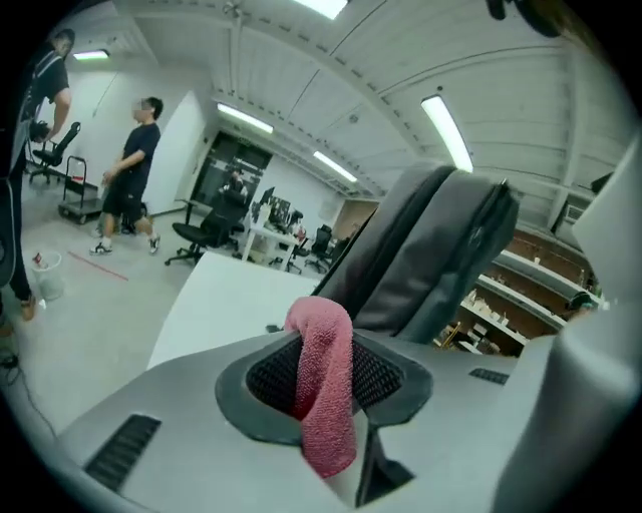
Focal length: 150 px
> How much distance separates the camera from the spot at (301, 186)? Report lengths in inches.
Around 185.6 in
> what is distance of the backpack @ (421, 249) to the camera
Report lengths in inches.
Around 4.5 in
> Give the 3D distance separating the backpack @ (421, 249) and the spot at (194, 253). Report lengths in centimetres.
Around 223.7 cm
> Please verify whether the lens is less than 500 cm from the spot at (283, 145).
Yep
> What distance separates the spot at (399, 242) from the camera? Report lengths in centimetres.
Around 13.2 cm
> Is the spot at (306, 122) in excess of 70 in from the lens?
Yep
